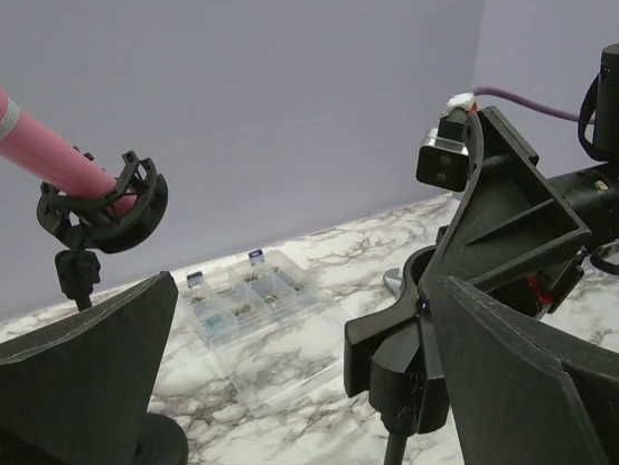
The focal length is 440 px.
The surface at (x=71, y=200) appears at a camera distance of 35.6 centimeters.
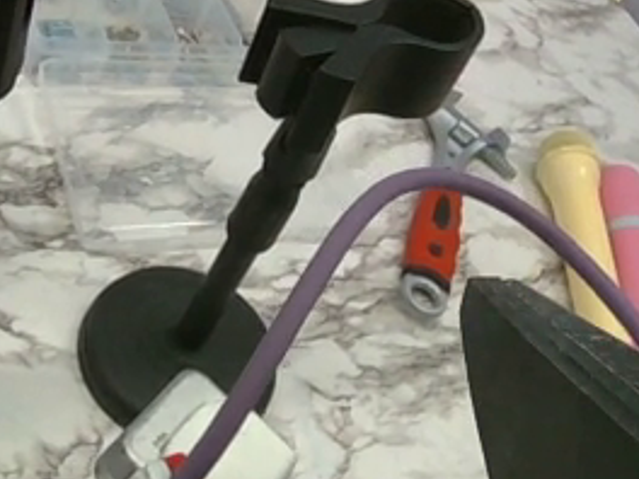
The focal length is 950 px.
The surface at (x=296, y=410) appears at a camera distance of 53.2 centimeters.
